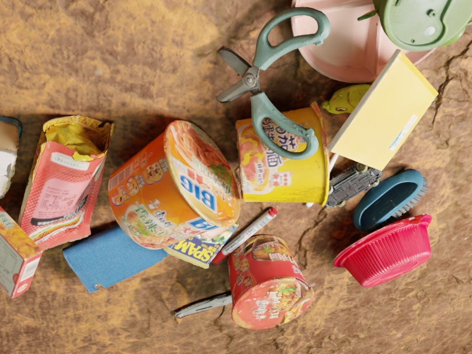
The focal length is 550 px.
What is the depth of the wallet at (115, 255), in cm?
83.2
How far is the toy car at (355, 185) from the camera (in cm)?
86.2
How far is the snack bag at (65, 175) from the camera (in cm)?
69.9
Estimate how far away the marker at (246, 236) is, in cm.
90.6
